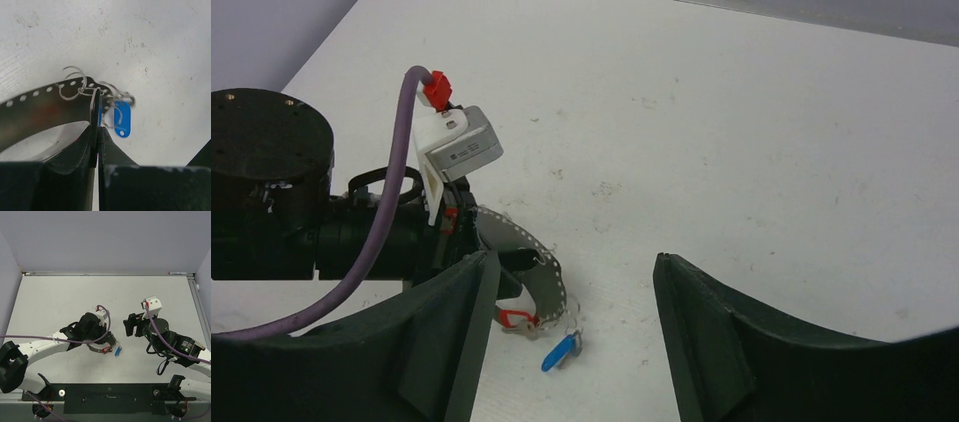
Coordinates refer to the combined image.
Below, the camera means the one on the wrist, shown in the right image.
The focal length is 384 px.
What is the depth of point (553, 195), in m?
0.49
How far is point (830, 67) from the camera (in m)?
0.51
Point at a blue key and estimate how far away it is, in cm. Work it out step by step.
Location: (558, 354)
Edges: (545, 371), (581, 337)
Span in the image = √((581 - 545)² + (371 - 337)²) = 50 px
Physical span ≈ 5.1 cm
Distance from the camera = focal length × physical span / span in the image = 384 × 5.1 / 50 = 39.2 cm
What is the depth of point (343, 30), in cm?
68.4
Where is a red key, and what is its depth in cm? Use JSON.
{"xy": [516, 318], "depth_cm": 39.5}
